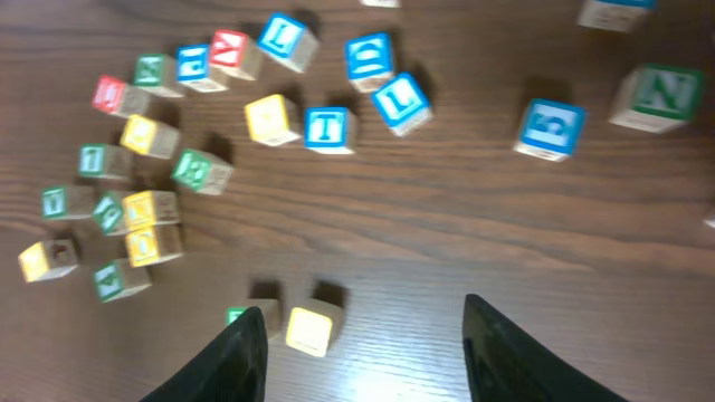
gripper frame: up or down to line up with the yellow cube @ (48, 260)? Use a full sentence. In the gripper's frame, the vertical direction toward the yellow cube @ (48, 260) is down.
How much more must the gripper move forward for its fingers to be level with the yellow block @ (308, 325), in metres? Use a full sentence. The gripper's remaining advance to be level with the yellow block @ (308, 325) is 0.131m.
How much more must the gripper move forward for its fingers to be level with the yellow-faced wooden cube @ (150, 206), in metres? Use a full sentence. The gripper's remaining advance to be level with the yellow-faced wooden cube @ (150, 206) is 0.208m.
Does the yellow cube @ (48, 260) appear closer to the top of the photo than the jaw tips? Yes.
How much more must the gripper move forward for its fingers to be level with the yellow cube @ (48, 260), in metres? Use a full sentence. The gripper's remaining advance to be level with the yellow cube @ (48, 260) is 0.217m.
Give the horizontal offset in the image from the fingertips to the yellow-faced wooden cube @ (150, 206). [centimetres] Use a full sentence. The horizontal offset in the image from the tool tip to the yellow-faced wooden cube @ (150, 206) is 17.8cm left.
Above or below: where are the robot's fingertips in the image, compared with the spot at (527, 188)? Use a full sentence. In the image, the robot's fingertips are below the spot at (527, 188).
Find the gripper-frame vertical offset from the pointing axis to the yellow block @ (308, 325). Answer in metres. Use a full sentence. For the arm to point straight at the yellow block @ (308, 325), its up/down shift in the end effector's frame is 0.123m down.
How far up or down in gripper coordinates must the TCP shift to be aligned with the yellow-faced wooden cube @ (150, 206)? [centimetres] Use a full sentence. The up/down move of the end effector in its own frame that lines it up with the yellow-faced wooden cube @ (150, 206) is 6.4cm down.
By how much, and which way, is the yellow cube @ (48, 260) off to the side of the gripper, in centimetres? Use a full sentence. With respect to the gripper tips, the lateral displacement of the yellow cube @ (48, 260) is 29.7cm left.
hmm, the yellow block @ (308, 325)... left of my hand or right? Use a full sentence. The side of the gripper that the yellow block @ (308, 325) is on is the left.
